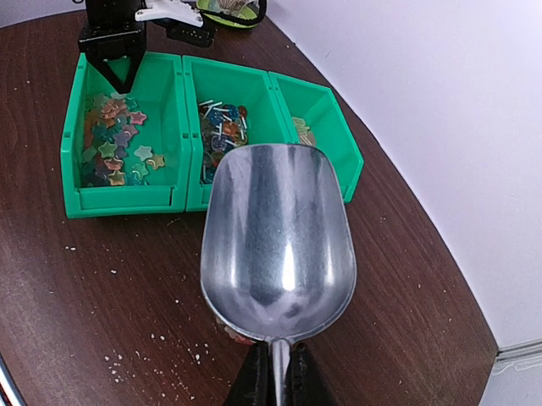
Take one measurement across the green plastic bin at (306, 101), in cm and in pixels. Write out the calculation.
Actual size: about 19.5 cm
Opposite edges: (295, 79), (351, 199)
Size in pixels = sqrt((351 - 295)^2 + (199 - 79)^2) = 132 px
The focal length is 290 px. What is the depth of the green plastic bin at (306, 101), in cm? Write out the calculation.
Depth = focal length * actual size / size in pixels = 290 * 19.5 / 132 = 42.8 cm
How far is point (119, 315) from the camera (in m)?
0.24
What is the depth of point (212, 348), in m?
0.27
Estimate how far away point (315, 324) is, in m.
0.09
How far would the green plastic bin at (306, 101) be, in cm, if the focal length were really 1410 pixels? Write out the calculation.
Depth = focal length * actual size / size in pixels = 1410 * 19.5 / 132 = 208.3 cm
